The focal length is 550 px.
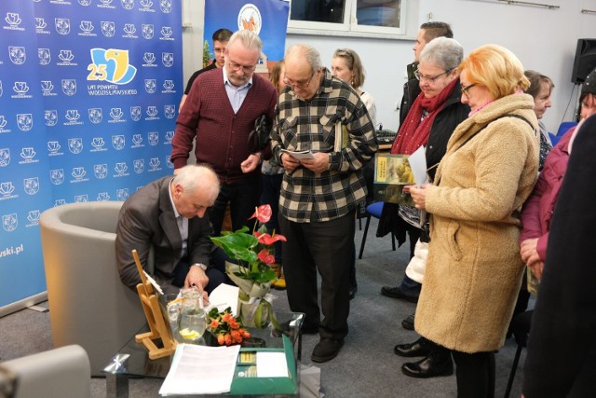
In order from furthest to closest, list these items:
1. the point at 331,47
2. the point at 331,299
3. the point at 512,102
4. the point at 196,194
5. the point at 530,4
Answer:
the point at 530,4 → the point at 331,47 → the point at 331,299 → the point at 196,194 → the point at 512,102

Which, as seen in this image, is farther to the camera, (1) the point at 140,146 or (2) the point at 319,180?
(1) the point at 140,146

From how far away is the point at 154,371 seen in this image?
184 cm

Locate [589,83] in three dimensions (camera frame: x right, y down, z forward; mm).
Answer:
(889, -353, 1678)

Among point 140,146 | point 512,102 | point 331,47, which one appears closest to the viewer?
point 512,102

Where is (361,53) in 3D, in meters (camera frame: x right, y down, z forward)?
(0.65, -1.48, 5.59)

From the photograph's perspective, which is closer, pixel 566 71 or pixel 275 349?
pixel 275 349

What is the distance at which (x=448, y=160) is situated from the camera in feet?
6.40

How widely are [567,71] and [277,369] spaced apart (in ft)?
23.2

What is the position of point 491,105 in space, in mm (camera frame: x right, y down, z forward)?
(639, -308, 1816)

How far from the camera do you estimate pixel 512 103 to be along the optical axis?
179 centimetres

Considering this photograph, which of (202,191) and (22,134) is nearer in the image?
(202,191)

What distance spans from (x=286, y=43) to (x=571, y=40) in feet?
14.2

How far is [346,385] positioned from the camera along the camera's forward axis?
2.55 metres

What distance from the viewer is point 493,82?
1.81 metres

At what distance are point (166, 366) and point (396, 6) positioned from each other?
16.4 feet

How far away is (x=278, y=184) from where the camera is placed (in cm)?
353

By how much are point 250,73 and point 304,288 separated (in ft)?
3.86

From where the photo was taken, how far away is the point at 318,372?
229cm

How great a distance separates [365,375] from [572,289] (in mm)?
1972

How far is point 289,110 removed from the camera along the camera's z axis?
2576 mm

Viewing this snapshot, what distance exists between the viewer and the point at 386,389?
2.53m

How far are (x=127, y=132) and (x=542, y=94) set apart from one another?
257cm
